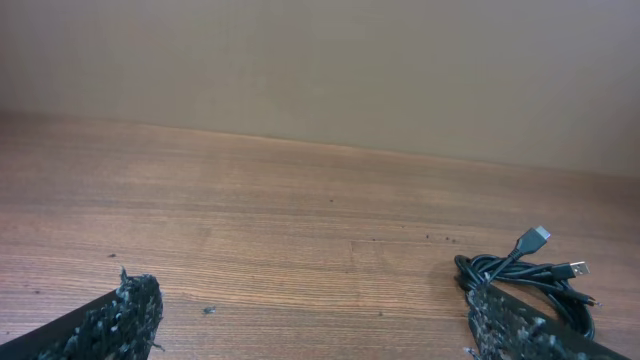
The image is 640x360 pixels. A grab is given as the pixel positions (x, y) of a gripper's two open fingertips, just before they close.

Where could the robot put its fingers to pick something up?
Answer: [[478, 252], [511, 293]]

